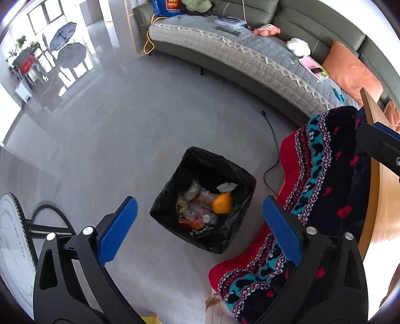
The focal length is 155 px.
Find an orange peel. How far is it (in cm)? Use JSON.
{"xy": [222, 203], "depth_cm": 69.0}
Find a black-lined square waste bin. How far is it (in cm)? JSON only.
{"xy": [246, 175], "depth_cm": 58.2}
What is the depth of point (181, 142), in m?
0.893
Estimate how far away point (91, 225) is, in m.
0.674
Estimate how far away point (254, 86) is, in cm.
82.1
